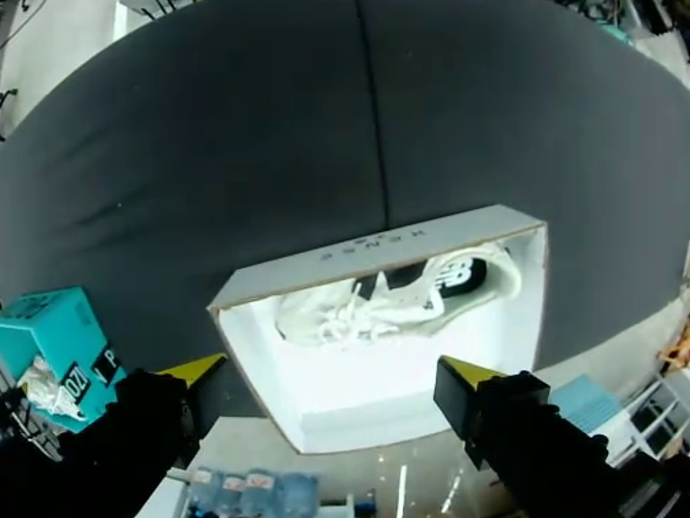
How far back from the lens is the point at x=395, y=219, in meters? The point at x=395, y=219 sits about 0.355 m away.
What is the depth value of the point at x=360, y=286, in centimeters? Estimated at 29.4 cm.
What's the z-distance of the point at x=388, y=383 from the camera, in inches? I'd estimate 17.2 in.
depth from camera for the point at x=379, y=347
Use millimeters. Looks like 412 mm.
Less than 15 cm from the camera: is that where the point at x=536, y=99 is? no
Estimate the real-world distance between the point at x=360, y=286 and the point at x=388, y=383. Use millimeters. Roughly 232 mm in a straight line.
